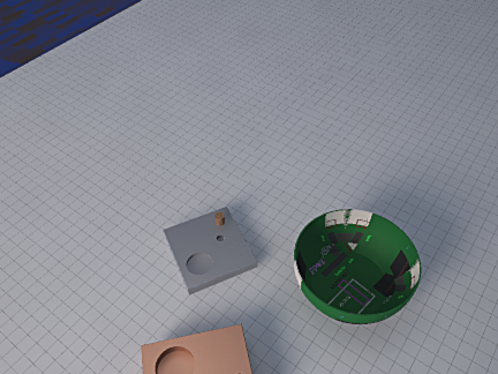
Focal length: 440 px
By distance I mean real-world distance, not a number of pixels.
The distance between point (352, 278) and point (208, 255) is 0.114 m.
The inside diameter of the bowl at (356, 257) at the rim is 0.086 m.
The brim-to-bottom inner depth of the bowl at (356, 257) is 0.035 m.
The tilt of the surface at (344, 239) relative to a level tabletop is 53°.
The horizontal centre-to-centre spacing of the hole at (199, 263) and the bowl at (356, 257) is 0.116 m.
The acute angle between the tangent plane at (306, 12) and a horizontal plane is 0°.
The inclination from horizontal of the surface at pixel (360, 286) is 0°.
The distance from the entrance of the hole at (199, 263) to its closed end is 0.003 m.
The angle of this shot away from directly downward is 42°.
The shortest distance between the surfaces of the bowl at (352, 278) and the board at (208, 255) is 0.034 m.
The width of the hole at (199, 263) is 0.021 m.
